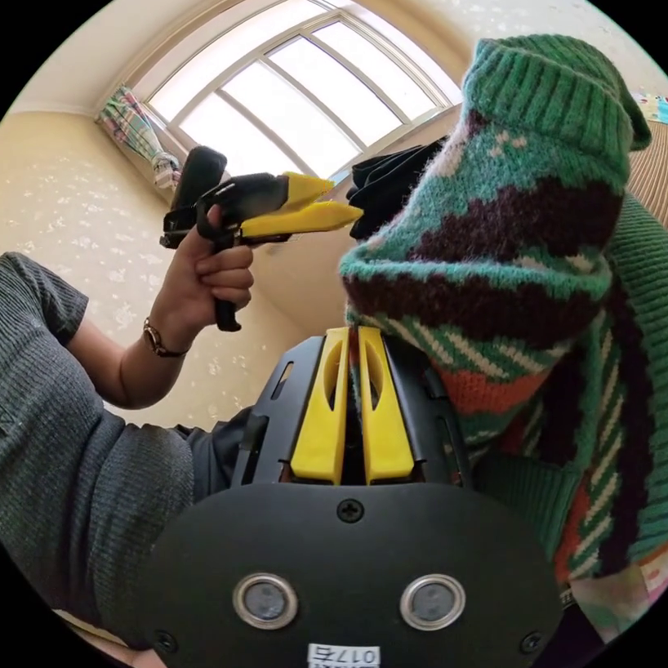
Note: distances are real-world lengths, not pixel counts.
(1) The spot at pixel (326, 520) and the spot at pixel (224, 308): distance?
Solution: About 0.204 meters
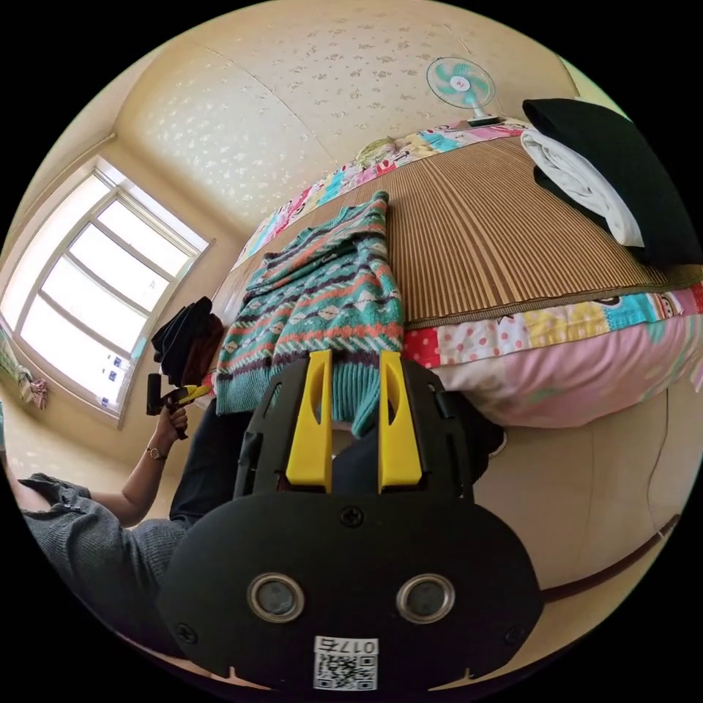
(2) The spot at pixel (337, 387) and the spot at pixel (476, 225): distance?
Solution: About 0.389 meters
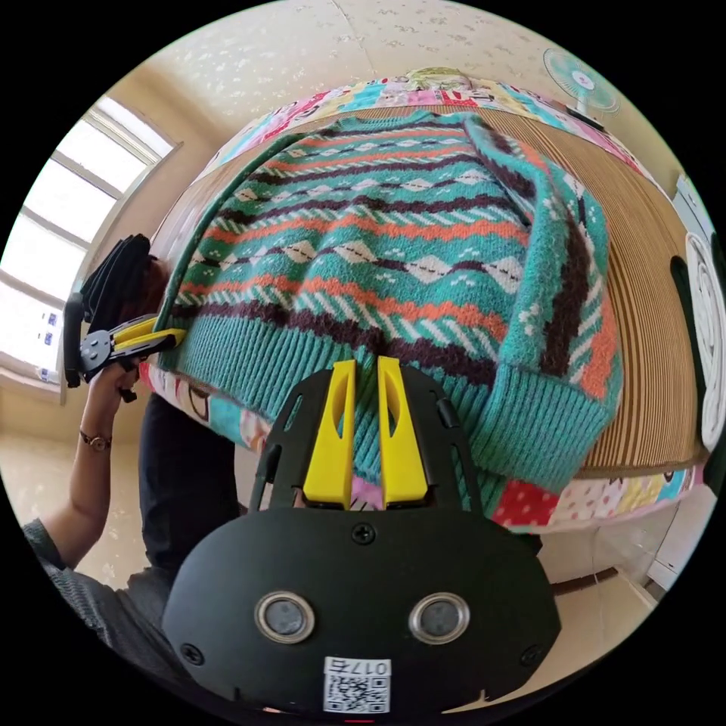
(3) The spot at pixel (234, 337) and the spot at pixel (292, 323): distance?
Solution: About 0.075 meters
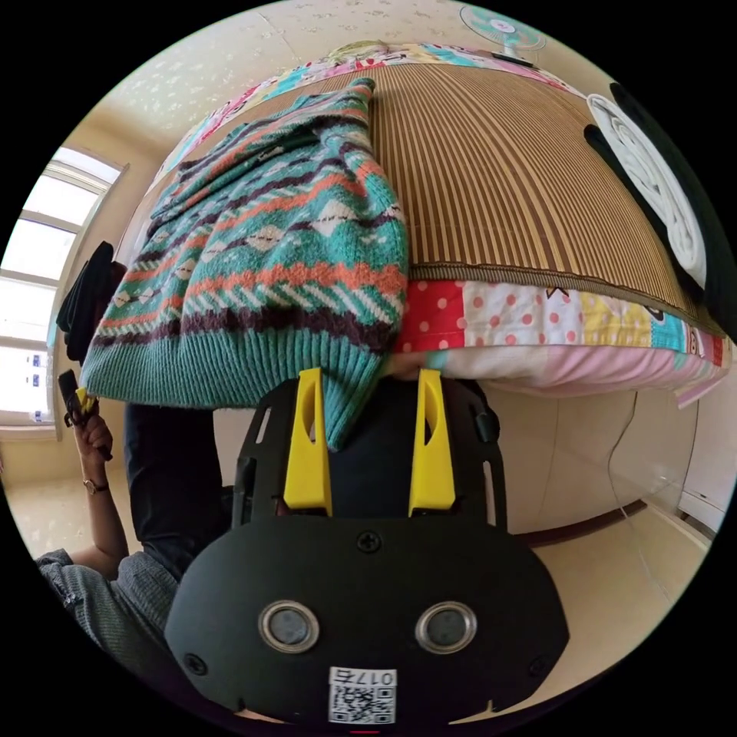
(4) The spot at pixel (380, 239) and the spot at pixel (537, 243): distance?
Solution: About 0.146 meters
